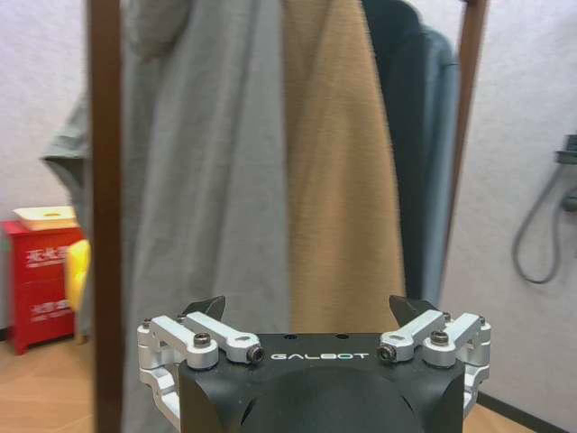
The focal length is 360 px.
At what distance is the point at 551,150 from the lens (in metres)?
1.161

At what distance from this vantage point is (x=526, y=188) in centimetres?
121.9

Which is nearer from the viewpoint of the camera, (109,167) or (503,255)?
(109,167)

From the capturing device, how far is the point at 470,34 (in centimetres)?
66.7

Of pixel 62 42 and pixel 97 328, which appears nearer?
pixel 97 328

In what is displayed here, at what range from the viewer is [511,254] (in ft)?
4.172

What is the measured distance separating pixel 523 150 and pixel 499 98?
20.2 centimetres

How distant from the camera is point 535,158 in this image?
1198 millimetres

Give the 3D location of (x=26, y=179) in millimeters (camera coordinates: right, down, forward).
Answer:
(-981, -158, 1310)

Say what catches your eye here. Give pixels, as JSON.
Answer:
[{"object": "grey jacket", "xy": [208, 180]}]

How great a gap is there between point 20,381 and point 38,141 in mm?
887

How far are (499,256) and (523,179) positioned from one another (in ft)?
0.935

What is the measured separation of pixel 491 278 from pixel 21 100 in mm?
1952

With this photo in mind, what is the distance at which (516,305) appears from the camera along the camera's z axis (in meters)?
1.274

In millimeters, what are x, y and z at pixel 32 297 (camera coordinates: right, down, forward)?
(-960, 282, 1313)

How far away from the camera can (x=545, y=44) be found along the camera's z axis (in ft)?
3.789

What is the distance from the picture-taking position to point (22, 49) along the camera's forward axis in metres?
1.391

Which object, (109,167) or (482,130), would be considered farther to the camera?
(482,130)
